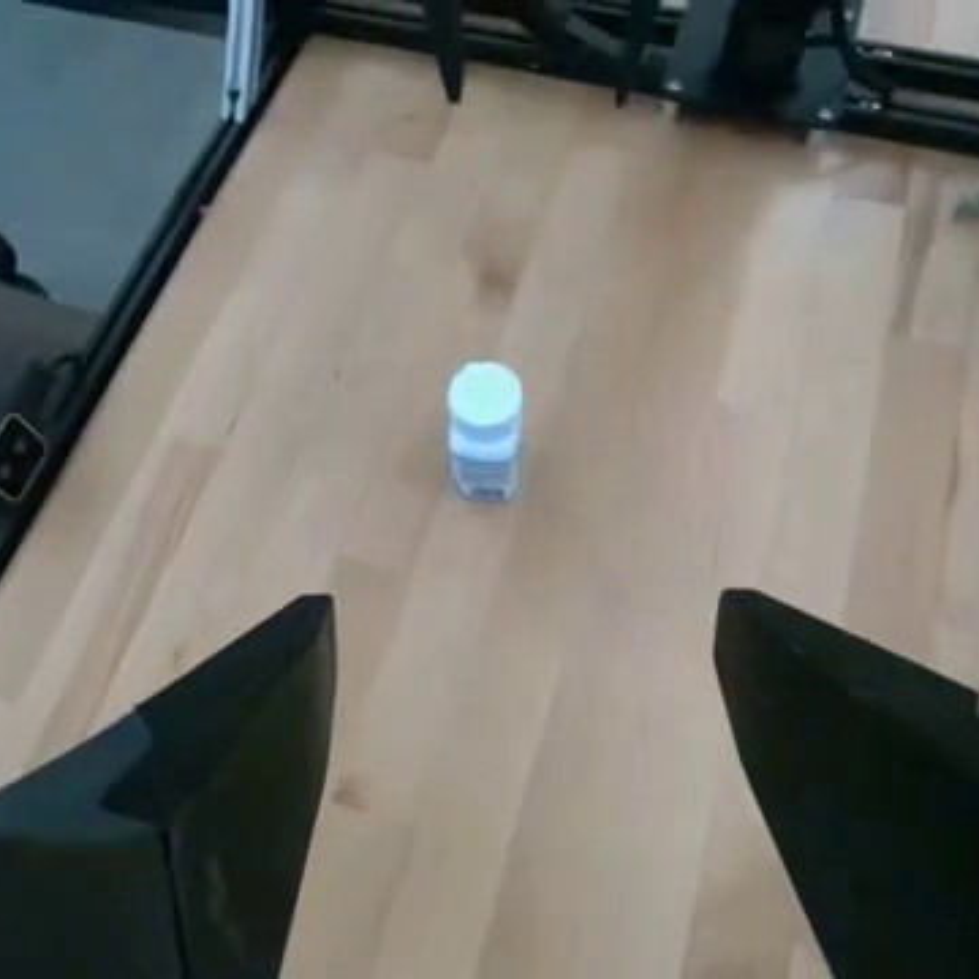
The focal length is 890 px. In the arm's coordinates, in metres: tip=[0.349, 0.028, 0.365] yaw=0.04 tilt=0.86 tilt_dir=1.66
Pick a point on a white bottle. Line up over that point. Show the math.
White bottle: pixel (485, 398)
Where the gripper would land: (523, 885)
Error right in the picture ≈ -0.013 m
Error up in the picture ≈ 0.226 m
Picture right, in the arm's axes = (cos(yaw), sin(yaw)) = (cos(0.04), sin(0.04)) = (0.999, 0.040)
Picture up, in the arm's axes = (-sin(yaw), cos(yaw)) = (-0.040, 0.999)
Move = error right * picture right + error up * picture up = -0.013 * (0.999, 0.040) + 0.226 * (-0.040, 0.999) = (-0.022, 0.225) m
Goal = tip + move = (0.349, 0.028) + (-0.022, 0.225) = (0.327, 0.253) m
Distance to move = sqrt((-0.022)^2 + 0.225^2) = 0.226 m
Lined up before moving (within 0.02 m)? 0.226 >= 0.02, so no
